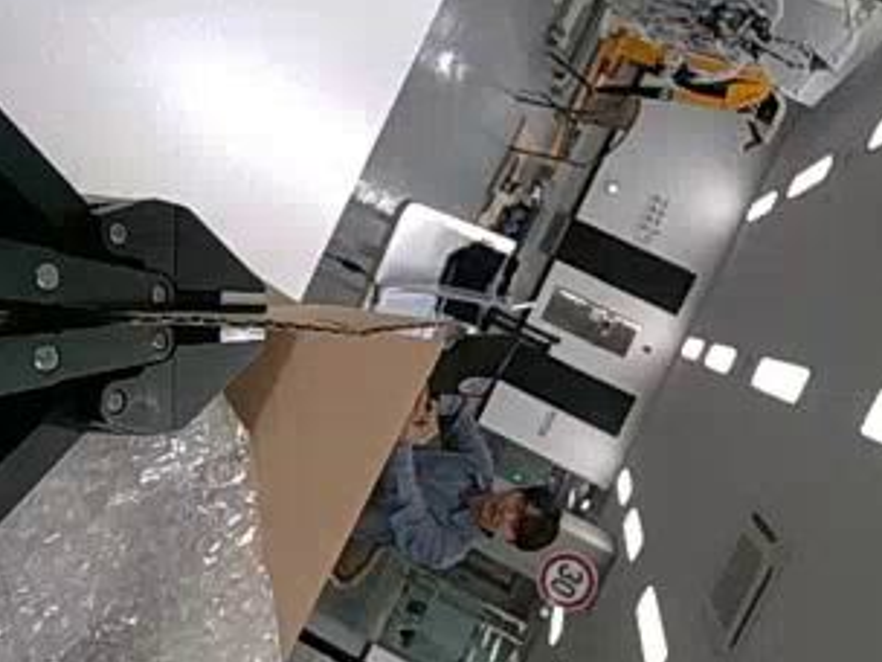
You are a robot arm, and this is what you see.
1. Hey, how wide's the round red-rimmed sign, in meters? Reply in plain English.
The width across the round red-rimmed sign works out to 0.42 meters.
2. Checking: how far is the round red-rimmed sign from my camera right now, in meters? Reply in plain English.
The round red-rimmed sign lies at roughly 4.77 meters from the camera.
